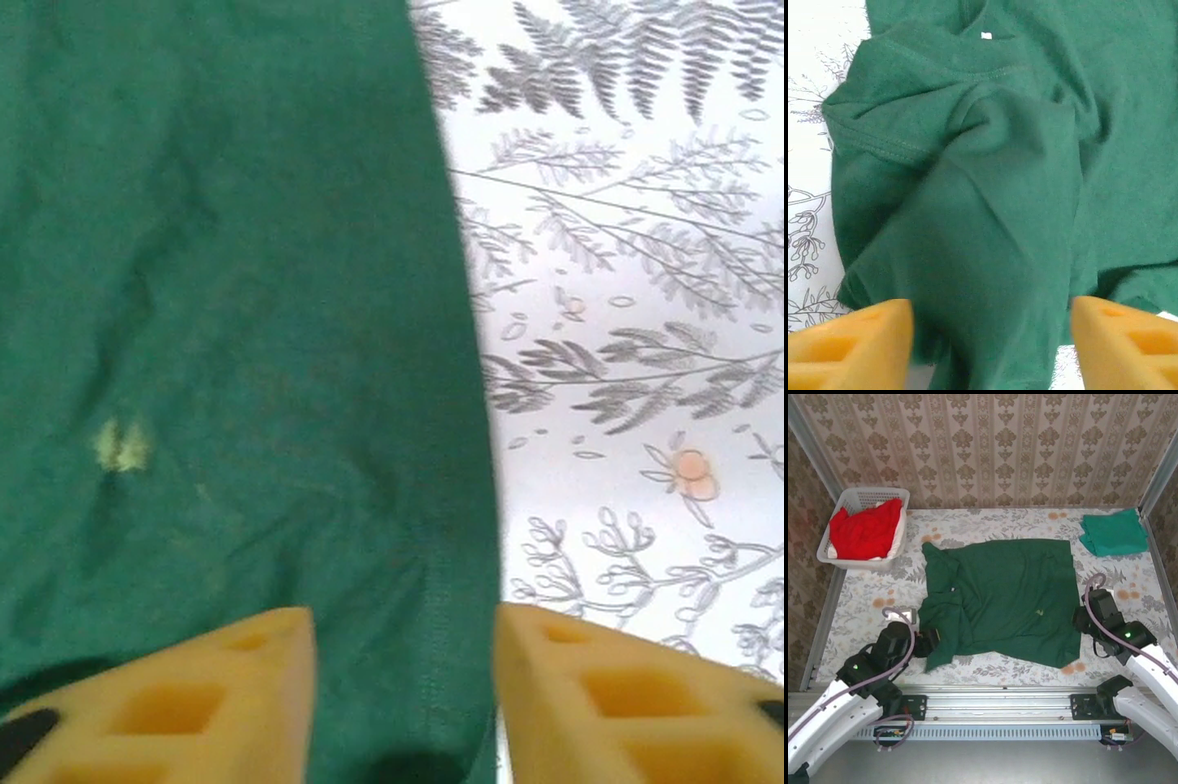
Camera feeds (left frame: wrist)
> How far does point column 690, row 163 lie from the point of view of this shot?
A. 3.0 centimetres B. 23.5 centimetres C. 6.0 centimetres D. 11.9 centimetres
B
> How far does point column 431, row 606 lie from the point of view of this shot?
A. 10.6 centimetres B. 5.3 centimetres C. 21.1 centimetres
C
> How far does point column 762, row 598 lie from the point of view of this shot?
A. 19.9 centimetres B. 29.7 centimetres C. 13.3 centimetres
A
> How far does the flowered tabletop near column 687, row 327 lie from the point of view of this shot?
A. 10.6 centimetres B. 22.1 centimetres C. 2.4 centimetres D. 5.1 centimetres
B
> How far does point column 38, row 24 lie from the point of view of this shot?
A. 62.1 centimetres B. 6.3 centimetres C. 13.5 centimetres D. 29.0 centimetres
D
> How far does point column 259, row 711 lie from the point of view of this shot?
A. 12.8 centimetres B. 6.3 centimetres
B
